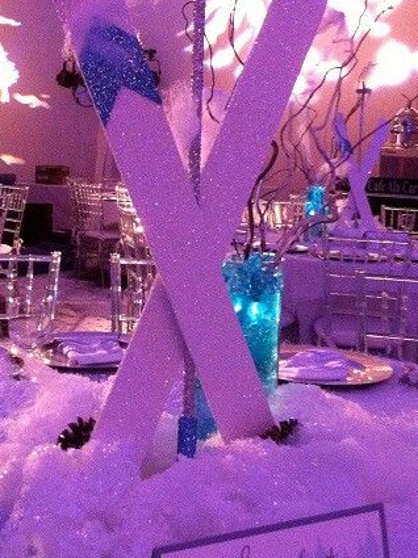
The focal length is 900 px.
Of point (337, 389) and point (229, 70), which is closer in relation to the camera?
point (337, 389)

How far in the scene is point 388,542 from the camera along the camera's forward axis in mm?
852

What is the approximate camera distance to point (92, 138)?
10162 mm

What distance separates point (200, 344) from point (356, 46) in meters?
0.47

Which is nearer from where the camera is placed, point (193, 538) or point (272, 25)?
point (193, 538)

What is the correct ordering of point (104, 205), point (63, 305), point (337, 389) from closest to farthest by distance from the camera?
point (337, 389) < point (63, 305) < point (104, 205)

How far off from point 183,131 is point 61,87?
9635 millimetres

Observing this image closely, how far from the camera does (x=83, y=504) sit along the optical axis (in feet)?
2.77

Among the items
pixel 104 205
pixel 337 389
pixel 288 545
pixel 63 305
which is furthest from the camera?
pixel 104 205

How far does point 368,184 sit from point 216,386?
6.74 metres

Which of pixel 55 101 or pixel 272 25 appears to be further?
pixel 55 101

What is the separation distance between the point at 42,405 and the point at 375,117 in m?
8.08

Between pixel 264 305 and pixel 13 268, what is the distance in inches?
49.1

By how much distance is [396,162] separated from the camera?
8062mm

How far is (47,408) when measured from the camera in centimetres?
109

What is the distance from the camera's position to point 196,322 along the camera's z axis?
1.00 m

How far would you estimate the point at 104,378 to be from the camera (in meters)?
1.52

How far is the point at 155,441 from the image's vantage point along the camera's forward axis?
1.10 meters

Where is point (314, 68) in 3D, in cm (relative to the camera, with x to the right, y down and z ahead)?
(16, -31, 132)

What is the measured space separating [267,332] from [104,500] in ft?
1.35

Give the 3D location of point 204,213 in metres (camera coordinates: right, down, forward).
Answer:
(-0.01, -0.07, 1.01)

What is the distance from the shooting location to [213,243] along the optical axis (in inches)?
39.9

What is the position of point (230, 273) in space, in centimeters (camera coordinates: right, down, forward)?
(3, -1, 116)
